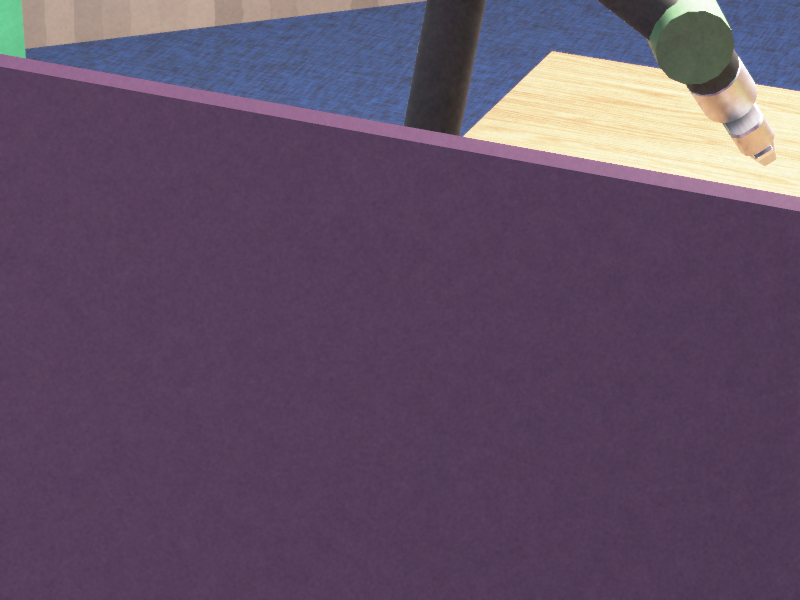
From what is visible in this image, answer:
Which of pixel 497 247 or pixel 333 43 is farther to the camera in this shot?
pixel 333 43

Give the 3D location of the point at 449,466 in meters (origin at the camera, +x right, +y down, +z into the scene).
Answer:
(0.034, 0.116, 1.762)

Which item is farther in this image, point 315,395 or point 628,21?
point 628,21

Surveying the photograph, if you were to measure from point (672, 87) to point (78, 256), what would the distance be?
5.005 ft

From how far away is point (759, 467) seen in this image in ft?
5.432

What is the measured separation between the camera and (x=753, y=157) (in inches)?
106.38

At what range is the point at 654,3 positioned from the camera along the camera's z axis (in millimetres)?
2545

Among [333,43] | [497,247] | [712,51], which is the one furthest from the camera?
[333,43]

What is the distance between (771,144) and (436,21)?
384 millimetres

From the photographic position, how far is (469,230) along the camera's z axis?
5.479 ft

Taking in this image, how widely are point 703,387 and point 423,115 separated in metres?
1.063

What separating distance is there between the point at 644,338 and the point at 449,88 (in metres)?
1.036

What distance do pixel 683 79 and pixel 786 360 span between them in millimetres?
976

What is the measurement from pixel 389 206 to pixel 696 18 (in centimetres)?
91.4

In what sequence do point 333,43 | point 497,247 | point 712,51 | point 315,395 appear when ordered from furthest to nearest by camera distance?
1. point 333,43
2. point 712,51
3. point 315,395
4. point 497,247

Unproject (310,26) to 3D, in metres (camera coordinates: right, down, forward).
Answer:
(-0.194, -0.593, 5.500)

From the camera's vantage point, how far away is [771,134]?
2.661 metres

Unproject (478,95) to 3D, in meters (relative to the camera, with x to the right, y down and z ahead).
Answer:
(0.160, -0.416, 5.161)

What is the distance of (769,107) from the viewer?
3155 millimetres

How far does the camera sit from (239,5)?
5.500 metres

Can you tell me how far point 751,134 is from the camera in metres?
2.642

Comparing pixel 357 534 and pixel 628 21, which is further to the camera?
pixel 628 21

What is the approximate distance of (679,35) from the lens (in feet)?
8.300
